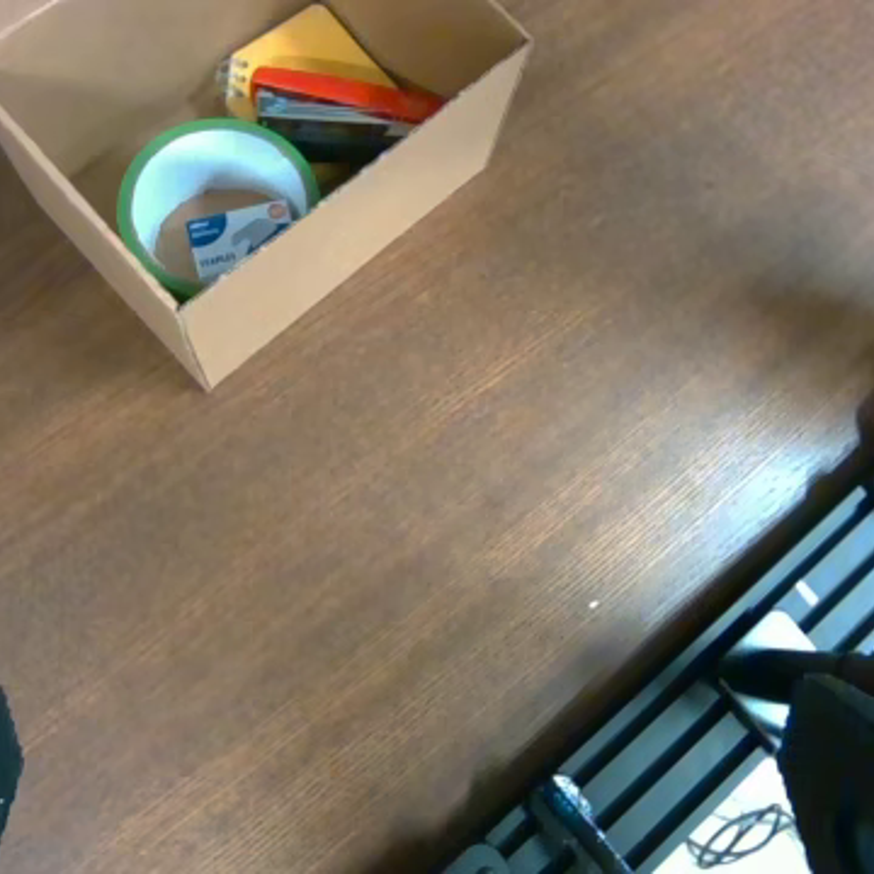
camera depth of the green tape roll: 37.3 cm
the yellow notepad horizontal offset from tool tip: Left by 5.4 cm
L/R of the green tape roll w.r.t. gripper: Left
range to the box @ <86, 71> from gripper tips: 35.1 cm
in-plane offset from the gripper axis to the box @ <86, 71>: Left by 14.4 cm and up by 6.6 cm
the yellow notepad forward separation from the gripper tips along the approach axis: 38.9 cm
